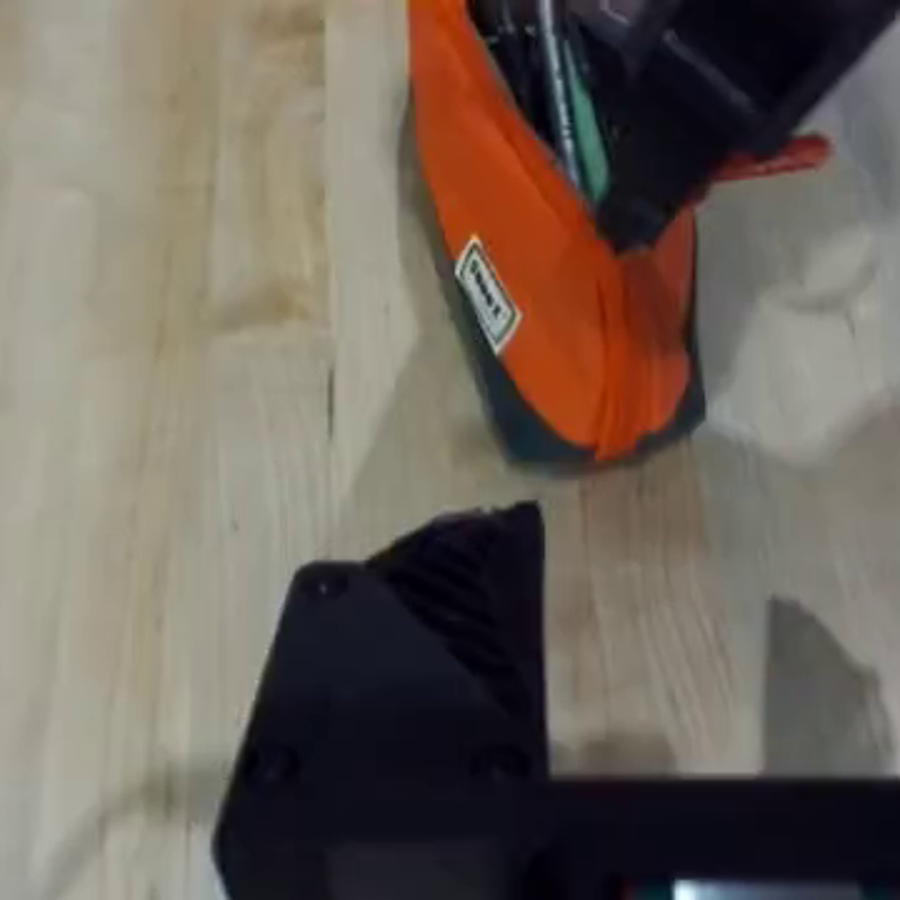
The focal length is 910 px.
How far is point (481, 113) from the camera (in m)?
0.278
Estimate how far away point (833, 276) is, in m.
0.382
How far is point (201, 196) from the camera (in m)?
0.378
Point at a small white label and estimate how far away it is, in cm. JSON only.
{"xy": [473, 271], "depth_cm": 31.4}
